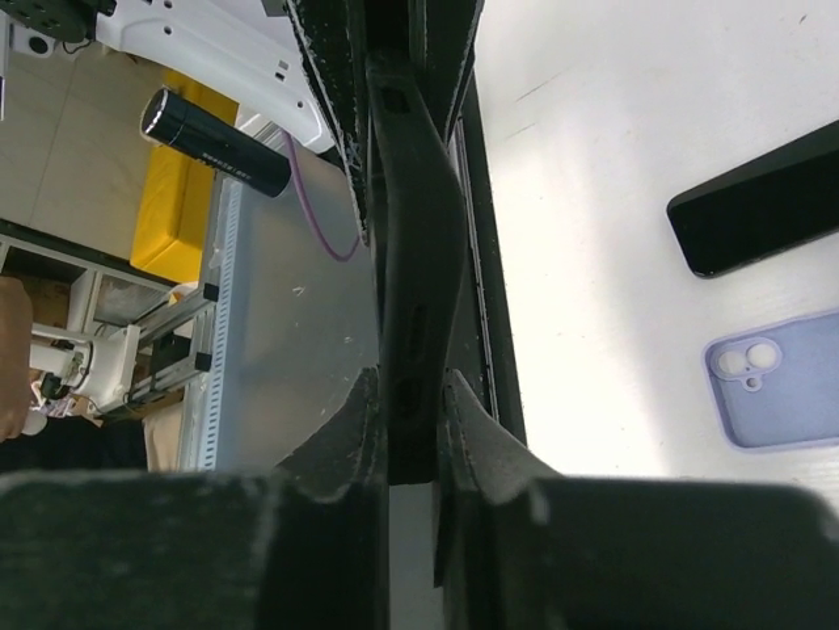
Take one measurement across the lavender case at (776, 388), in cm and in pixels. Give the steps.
Physical size ≈ 7.3 cm
Opposite edges: (771, 327), (781, 445)
Apparent size = √((781 - 771)² + (445 - 327)²) = 118 px
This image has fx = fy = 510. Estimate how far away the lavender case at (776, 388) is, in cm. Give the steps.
Distance = focal length × physical size / apparent size = 510 × 7.3 / 118 = 31.6 cm
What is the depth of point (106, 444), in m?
0.92
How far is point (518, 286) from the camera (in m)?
0.46
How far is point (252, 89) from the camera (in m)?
0.43
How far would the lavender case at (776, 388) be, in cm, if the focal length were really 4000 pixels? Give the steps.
Distance = focal length × physical size / apparent size = 4000 × 7.3 / 118 = 247.5 cm
